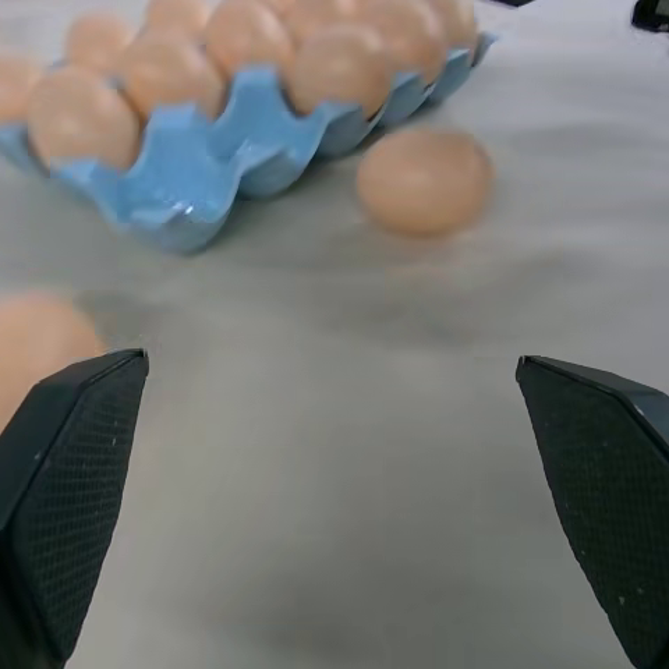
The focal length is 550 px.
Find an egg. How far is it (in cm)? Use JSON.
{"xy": [80, 117], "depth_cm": 20.0}
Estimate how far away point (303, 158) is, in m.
0.212
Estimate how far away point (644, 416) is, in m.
0.070
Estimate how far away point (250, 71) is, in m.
0.231
